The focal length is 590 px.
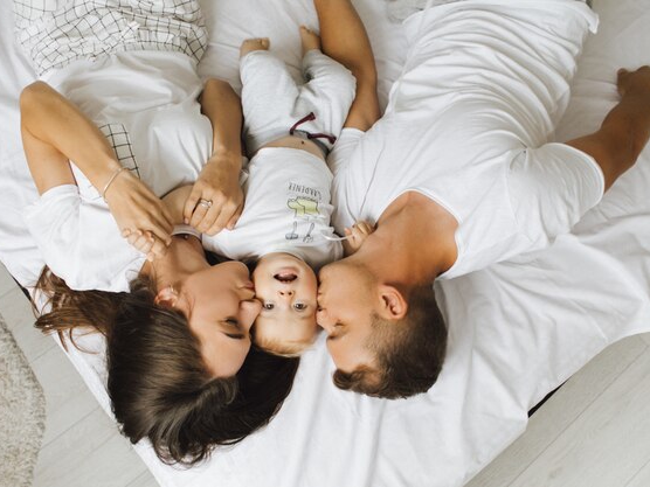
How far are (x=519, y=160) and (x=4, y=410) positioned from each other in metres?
1.33

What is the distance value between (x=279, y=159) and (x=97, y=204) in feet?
1.14

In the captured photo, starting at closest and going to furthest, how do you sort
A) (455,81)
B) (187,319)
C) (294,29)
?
(187,319) → (455,81) → (294,29)

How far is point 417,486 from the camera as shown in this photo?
3.50ft

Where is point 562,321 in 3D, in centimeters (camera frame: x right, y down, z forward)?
(47, 15, 116)

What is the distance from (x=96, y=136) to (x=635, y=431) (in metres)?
1.37

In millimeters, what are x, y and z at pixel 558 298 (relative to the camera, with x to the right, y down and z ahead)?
(464, 109, 1177)

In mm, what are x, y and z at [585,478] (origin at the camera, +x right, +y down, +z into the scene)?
(612, 553, 1394)

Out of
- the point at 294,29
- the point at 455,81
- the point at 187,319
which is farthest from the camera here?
the point at 294,29

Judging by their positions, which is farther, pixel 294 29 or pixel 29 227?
pixel 294 29

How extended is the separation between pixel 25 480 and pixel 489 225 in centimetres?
121

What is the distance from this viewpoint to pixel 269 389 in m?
1.07

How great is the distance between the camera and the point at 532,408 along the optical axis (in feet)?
3.91

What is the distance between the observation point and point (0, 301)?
155cm

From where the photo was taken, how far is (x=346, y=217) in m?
1.21

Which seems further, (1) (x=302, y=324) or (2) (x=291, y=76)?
(2) (x=291, y=76)

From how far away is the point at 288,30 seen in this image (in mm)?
1448

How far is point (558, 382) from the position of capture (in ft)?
3.77

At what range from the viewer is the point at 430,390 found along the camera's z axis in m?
1.12

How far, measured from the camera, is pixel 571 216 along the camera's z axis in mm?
1028

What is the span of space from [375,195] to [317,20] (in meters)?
0.57

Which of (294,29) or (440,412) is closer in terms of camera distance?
(440,412)

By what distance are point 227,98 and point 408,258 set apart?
0.53m
